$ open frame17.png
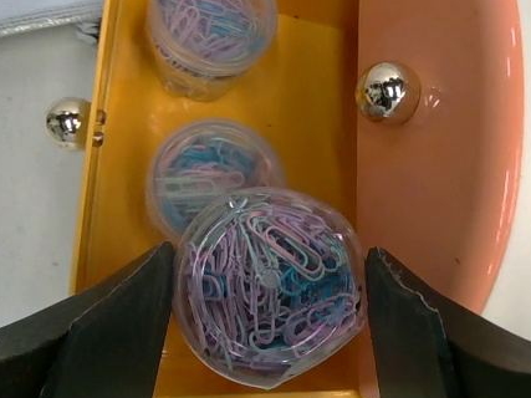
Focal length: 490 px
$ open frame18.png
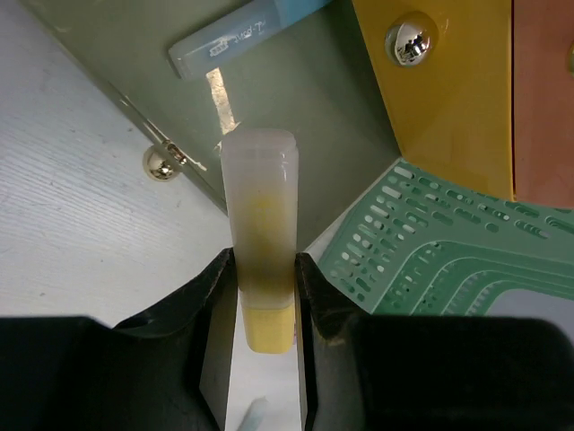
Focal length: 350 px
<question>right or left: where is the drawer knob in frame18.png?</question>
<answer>Right.</answer>
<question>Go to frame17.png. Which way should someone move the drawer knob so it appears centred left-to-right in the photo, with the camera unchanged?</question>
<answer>Left.</answer>
